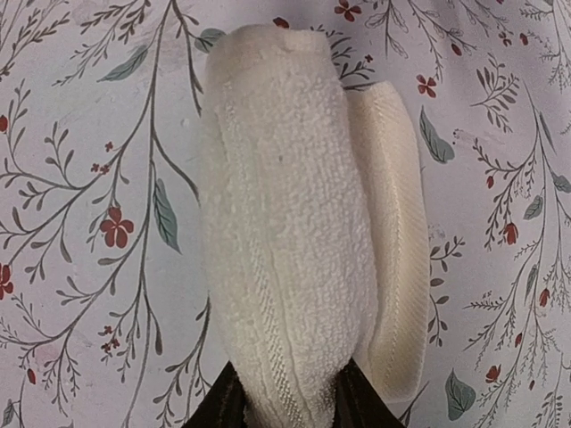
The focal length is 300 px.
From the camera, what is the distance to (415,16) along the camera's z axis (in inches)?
5.21

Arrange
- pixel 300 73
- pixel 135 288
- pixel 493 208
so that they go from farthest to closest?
pixel 493 208, pixel 135 288, pixel 300 73

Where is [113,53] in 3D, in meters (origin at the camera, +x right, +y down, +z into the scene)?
(-0.080, -0.074, 0.112)

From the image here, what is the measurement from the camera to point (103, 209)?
0.107 metres

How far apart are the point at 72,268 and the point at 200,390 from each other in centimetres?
7.3

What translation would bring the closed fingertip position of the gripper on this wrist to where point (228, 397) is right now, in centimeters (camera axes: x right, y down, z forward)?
(-1.6, -0.5, -2.6)

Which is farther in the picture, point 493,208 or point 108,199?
point 493,208

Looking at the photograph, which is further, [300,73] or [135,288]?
[135,288]

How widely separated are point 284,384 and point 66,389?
4.42 inches

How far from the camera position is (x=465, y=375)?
0.398 ft

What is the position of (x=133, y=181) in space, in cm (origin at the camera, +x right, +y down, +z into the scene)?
(-6.1, -1.2, 11.0)

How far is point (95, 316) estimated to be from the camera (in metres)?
0.104

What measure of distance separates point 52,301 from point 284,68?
0.130 meters

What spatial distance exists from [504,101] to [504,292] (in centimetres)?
10.6

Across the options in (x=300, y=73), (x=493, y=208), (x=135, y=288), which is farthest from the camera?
(x=493, y=208)

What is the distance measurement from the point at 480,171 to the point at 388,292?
7.9cm

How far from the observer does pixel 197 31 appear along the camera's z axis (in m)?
0.117

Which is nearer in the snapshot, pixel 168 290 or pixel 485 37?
pixel 168 290

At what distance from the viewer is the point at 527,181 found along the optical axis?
0.134 m

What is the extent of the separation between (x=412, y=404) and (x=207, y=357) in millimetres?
98

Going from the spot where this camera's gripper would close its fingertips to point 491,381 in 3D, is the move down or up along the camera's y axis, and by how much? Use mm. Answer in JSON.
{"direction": "down", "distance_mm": 41}

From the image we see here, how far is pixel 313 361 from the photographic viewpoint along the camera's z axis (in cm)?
6.8

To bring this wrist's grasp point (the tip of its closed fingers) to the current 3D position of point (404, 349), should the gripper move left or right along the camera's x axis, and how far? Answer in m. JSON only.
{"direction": "right", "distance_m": 0.048}

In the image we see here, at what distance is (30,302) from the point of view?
99 mm

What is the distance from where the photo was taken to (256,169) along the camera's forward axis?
0.066 m

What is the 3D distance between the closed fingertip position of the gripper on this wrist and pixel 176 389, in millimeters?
53

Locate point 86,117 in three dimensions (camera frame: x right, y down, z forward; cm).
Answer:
(-8.7, -4.1, 10.9)
